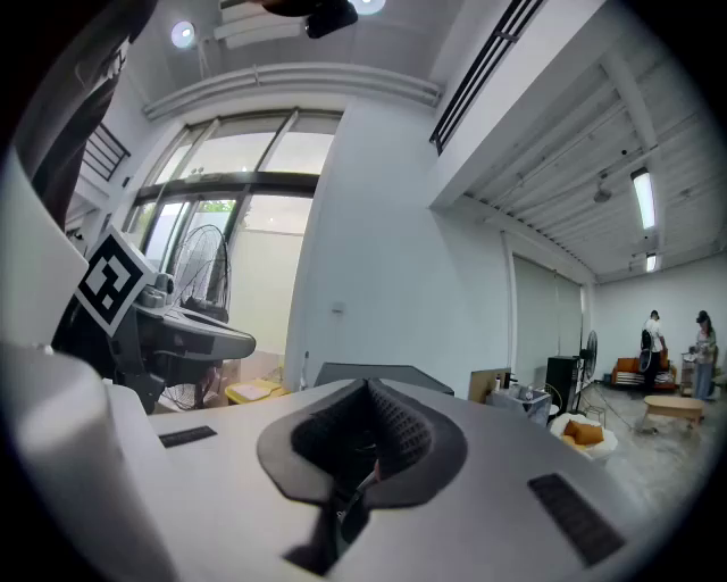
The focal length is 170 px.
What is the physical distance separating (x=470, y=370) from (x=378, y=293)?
4.252ft

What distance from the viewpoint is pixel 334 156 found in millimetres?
1645

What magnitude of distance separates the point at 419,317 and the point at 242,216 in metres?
2.271

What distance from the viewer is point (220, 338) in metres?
0.139

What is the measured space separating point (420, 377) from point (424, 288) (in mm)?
907

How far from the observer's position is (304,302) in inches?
53.66

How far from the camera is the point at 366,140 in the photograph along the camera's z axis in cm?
177.3

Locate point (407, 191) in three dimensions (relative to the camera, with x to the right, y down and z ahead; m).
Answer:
(0.454, -1.123, 1.745)

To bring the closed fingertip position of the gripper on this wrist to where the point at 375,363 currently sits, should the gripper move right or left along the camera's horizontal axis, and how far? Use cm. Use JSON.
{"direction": "right", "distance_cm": 8.1}

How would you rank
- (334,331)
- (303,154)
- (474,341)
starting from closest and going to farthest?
1. (334,331)
2. (474,341)
3. (303,154)

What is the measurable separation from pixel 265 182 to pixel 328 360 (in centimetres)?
210.8

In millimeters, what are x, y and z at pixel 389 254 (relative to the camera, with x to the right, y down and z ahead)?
(208, -351, 1576)

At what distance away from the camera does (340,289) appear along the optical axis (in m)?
1.438

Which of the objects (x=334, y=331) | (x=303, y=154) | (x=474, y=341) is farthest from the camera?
(x=303, y=154)

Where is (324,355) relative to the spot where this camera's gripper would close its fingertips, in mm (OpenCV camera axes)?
(-337, 463, 1222)

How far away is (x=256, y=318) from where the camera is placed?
61.51 inches

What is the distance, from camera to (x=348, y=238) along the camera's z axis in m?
1.521

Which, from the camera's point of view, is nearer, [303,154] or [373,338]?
[373,338]

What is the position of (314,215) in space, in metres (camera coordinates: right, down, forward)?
(-0.490, -0.711, 1.491)

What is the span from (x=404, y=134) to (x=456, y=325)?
2638 mm

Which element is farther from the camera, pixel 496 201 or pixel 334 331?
pixel 496 201

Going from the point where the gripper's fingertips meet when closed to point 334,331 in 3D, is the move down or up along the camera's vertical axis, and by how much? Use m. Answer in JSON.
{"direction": "down", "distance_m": 0.272}

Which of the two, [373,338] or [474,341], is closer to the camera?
[373,338]

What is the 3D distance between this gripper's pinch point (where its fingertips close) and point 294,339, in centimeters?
135.9

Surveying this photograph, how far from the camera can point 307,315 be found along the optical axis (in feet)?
4.440

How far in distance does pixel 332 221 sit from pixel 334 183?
46.2 cm

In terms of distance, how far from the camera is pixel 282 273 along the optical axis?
169.0 centimetres
